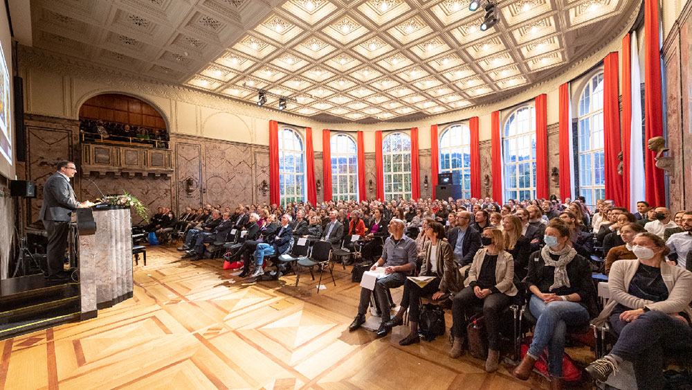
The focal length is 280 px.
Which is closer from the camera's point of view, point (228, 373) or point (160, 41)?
point (228, 373)

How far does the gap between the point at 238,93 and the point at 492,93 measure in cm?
1144

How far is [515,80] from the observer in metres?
11.2

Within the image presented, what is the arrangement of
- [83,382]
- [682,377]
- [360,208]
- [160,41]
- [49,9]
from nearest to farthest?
[682,377] → [83,382] → [49,9] → [160,41] → [360,208]

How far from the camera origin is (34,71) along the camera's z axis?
8.37 metres

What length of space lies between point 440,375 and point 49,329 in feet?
15.5

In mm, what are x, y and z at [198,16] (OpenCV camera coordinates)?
(-3774, -4561, 7043)

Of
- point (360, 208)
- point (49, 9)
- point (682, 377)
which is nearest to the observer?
point (682, 377)

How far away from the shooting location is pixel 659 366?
1.94 meters

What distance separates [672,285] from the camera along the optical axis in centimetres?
215

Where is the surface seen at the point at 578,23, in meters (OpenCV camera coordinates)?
(6.05, -4.47, 7.18)

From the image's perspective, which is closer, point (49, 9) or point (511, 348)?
point (511, 348)

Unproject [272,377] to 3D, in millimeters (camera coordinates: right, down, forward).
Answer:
(-665, 1664, 2512)

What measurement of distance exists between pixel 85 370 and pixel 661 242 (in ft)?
17.1

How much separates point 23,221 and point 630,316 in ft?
40.7

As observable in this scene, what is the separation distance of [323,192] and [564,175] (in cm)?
1127

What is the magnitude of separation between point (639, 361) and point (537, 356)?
62 centimetres

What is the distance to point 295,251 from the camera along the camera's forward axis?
213 inches

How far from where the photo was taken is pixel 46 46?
805 centimetres

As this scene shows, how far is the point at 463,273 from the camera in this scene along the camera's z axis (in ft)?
11.9

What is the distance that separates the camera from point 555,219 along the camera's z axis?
2.74 metres

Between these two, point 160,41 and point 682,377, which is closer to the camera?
point 682,377

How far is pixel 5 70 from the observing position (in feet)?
14.6
